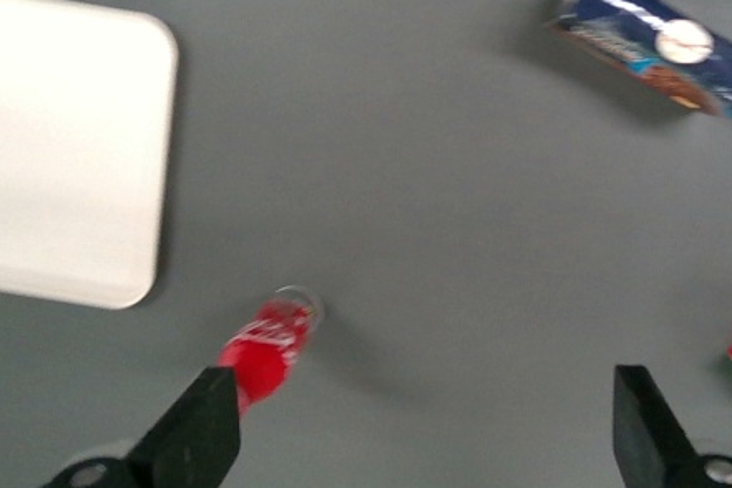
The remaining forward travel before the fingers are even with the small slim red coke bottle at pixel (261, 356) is 12 in.
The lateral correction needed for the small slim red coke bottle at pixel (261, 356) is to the left.
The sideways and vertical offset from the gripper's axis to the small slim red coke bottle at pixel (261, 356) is 5 in left and 5 in down.
